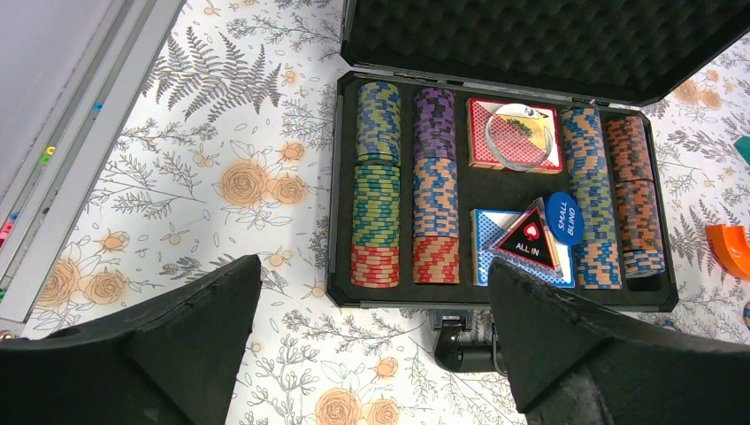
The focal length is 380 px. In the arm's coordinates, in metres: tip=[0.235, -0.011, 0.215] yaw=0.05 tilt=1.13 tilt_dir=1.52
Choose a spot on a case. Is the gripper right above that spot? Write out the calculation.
Case: pixel (589, 53)
Spot straight below the gripper: (334, 287)
Error right in the picture ≈ 0.231 m
Error up in the picture ≈ 0.219 m
Picture right, in the arm's axes = (cos(yaw), sin(yaw)) = (cos(0.05), sin(0.05)) = (0.999, 0.050)
Picture up, in the arm's axes = (-sin(yaw), cos(yaw)) = (-0.050, 0.999)
Move = error right * picture right + error up * picture up = 0.231 * (0.999, 0.050) + 0.219 * (-0.050, 0.999) = (0.220, 0.230) m
New position = tip + move = (0.235, -0.011) + (0.220, 0.230) = (0.455, 0.219) m
Distance to move = sqrt(0.220^2 + 0.230^2) = 0.318 m
Lined up (within 0.02 m)? 0.318 >= 0.02, so no
